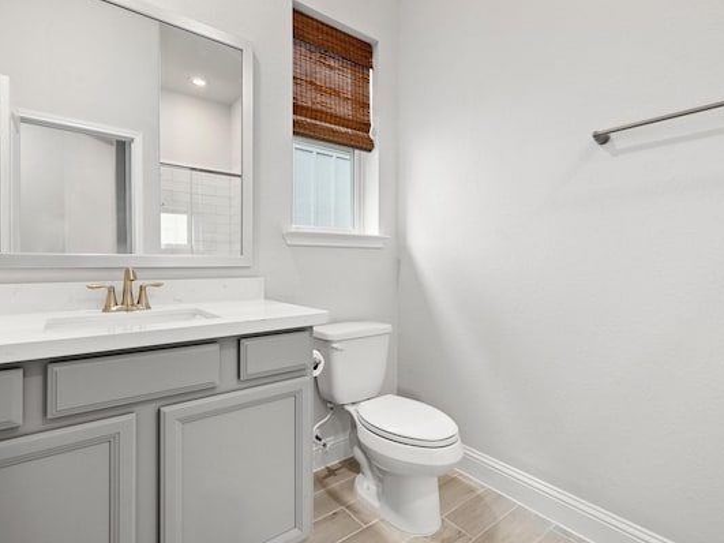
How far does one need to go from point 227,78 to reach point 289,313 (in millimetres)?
1029

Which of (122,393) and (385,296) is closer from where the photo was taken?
(122,393)

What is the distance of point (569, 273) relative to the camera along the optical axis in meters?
1.50

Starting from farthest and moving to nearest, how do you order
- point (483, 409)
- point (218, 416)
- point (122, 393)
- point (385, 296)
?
point (385, 296) → point (483, 409) → point (218, 416) → point (122, 393)

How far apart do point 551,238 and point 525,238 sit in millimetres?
106

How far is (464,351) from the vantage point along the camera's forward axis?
1.86m

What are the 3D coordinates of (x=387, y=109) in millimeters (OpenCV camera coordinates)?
(143, -918, 2127)

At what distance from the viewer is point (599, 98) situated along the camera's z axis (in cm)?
140

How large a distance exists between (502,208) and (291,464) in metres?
1.34

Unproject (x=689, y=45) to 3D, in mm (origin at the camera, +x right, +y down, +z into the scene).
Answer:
(1017, -704, 1202)

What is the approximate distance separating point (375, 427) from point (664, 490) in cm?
96

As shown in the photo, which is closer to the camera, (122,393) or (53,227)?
(122,393)

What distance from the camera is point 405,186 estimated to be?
2.13m

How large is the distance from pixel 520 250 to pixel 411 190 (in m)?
0.71

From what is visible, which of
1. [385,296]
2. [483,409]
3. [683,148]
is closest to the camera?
[683,148]

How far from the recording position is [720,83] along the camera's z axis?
1.16 m

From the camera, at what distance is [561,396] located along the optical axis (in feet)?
5.01

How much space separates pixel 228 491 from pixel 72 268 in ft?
2.88

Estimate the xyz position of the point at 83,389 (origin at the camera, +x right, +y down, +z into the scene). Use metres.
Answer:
(-0.63, 0.27, 0.83)

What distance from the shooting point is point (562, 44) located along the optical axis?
1491mm

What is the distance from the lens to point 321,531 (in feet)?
4.79

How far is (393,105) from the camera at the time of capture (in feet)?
7.07

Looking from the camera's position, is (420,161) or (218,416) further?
(420,161)
